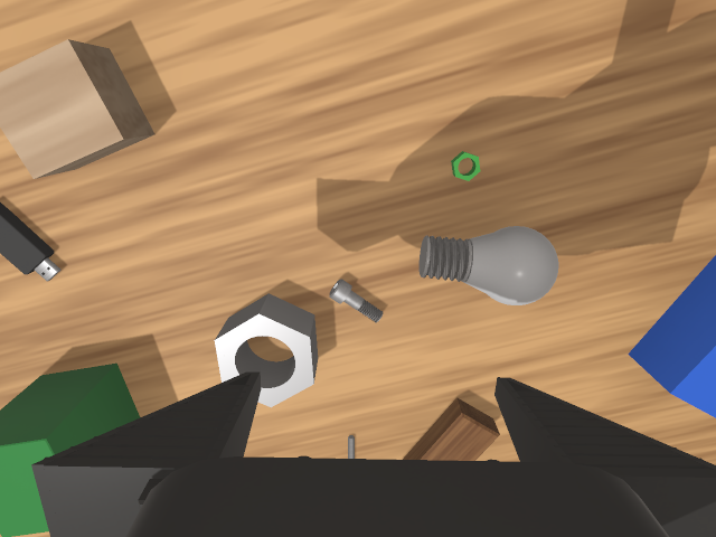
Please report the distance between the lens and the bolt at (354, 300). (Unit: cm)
about 18.6 cm
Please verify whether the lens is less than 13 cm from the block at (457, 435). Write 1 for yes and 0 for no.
0
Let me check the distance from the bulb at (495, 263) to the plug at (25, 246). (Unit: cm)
about 18.5 cm
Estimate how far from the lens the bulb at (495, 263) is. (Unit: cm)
about 16.0 cm
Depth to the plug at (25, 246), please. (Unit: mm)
about 179 mm
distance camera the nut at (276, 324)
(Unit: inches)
about 6.9 in
